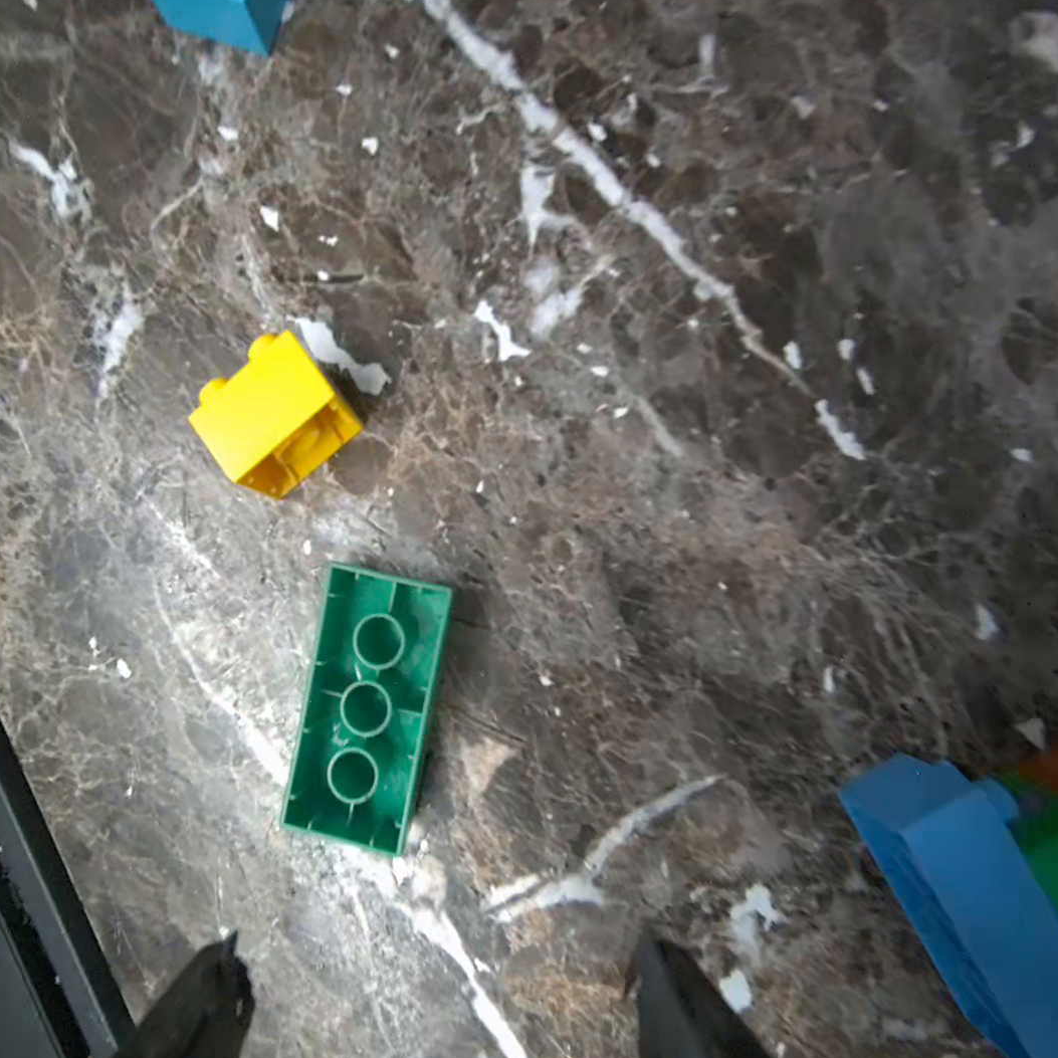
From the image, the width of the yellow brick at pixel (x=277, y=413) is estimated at 3 cm.
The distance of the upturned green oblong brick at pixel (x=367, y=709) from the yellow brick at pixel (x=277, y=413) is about 7 cm.
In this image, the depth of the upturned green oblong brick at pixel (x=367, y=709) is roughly 17 cm.
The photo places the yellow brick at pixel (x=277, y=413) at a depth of 16 cm.
